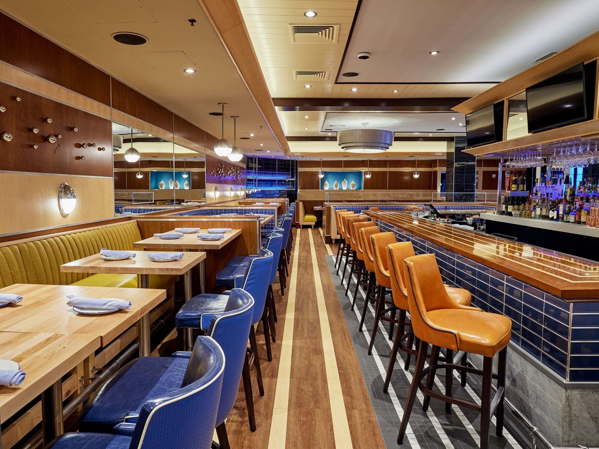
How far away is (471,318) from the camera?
2040mm

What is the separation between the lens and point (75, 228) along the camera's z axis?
3.83m

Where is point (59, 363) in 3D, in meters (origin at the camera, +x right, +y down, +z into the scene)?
(-0.74, 0.43, 1.14)

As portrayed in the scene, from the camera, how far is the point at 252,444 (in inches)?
82.3

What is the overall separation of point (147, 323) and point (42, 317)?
2.36 feet

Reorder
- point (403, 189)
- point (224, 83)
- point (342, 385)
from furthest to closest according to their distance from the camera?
1. point (403, 189)
2. point (224, 83)
3. point (342, 385)

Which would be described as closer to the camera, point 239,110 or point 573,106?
point 573,106

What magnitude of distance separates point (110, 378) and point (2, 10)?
305 cm

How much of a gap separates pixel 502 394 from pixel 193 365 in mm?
1747

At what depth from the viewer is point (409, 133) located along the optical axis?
11.0 m

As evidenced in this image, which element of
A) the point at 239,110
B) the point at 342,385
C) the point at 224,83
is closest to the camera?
the point at 342,385

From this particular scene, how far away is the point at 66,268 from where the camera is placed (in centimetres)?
256

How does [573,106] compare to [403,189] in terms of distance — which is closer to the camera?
[573,106]

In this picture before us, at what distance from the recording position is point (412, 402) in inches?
77.2

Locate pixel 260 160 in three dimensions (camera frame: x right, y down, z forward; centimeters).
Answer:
(-171, -280, 1621)

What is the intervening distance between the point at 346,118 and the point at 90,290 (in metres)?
7.36

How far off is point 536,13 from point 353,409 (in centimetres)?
405

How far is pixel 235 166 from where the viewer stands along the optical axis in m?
12.2

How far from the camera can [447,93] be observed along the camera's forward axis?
676 centimetres

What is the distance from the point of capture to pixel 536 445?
1921mm

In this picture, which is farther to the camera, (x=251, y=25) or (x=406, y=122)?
(x=406, y=122)

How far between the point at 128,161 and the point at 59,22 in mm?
2158

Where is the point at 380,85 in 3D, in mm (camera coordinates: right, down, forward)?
(1355, -2314, 6206)
